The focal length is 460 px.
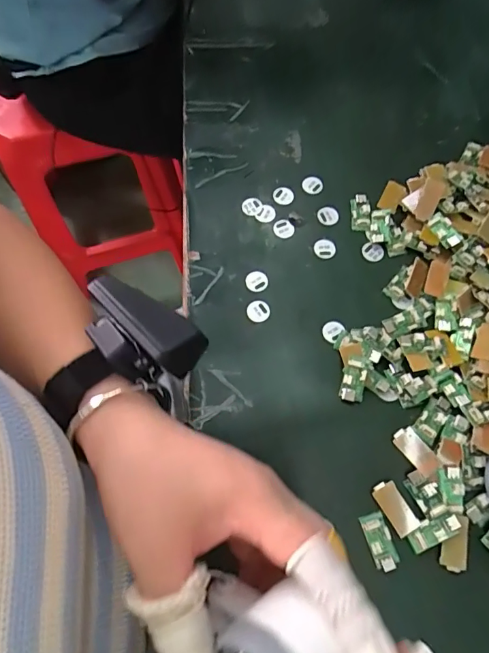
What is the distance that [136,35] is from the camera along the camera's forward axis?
0.684 metres

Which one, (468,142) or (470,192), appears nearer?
(470,192)

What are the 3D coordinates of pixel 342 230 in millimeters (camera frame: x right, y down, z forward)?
(82, -80, 388)

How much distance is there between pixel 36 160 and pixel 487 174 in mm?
787

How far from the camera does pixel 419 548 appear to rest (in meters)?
0.287

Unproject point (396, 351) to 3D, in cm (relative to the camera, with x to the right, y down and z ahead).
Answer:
(10.9, 1.8, 33.4)

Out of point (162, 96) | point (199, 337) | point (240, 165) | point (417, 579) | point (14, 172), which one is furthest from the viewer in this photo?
point (14, 172)

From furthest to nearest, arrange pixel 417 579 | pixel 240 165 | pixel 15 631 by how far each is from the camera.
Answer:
pixel 240 165 > pixel 417 579 > pixel 15 631

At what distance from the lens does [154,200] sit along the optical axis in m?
0.916

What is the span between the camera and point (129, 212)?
139.8cm

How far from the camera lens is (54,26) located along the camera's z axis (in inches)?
24.38

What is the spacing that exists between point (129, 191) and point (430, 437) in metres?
1.237

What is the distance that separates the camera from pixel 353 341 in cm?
33.4

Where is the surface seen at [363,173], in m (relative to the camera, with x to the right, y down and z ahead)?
(0.104, -0.134, 0.408)

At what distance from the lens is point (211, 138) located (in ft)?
1.383

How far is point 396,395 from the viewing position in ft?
1.053

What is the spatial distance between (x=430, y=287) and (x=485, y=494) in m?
0.150

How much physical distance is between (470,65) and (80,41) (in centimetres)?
51.2

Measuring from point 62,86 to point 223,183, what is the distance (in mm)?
486

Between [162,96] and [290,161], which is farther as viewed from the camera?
[162,96]

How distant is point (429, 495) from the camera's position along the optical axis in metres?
0.294

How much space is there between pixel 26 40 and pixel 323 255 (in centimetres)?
54.2

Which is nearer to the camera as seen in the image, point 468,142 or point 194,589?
point 194,589
